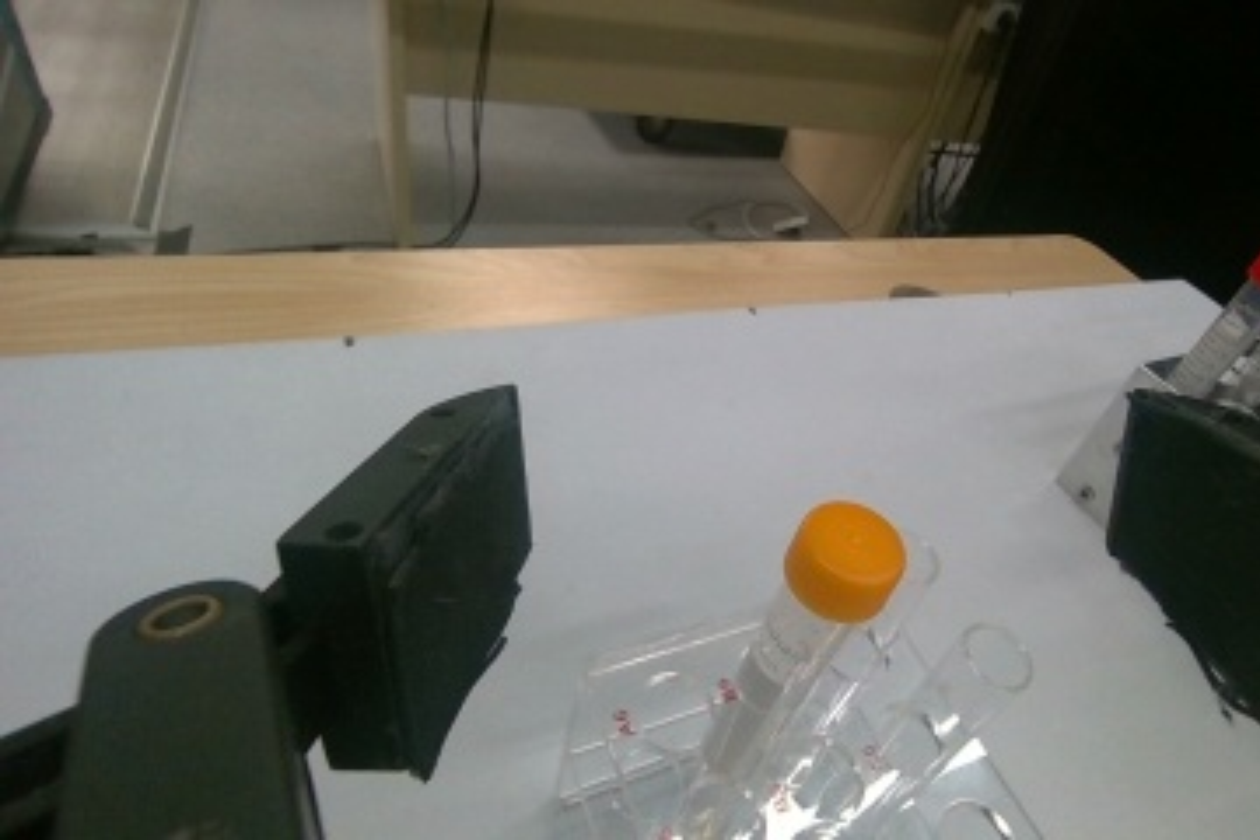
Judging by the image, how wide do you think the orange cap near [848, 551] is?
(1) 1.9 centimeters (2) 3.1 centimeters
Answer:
1
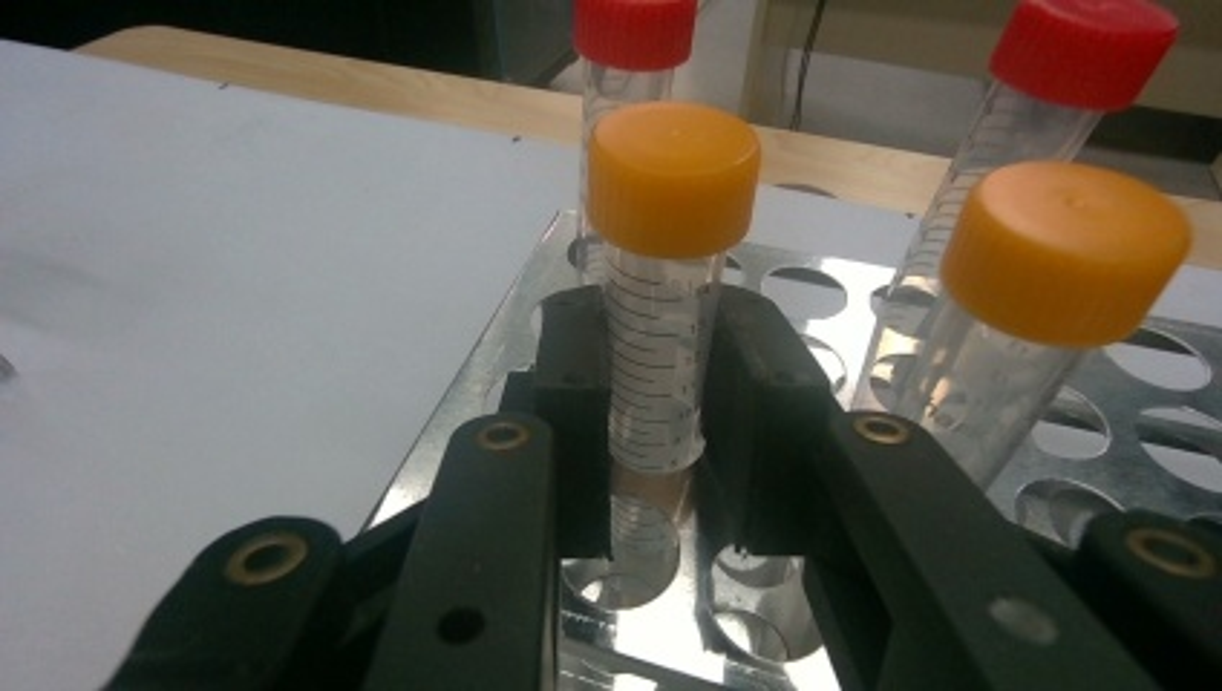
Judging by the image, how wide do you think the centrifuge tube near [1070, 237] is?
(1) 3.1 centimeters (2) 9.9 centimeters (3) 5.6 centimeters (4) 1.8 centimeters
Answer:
4
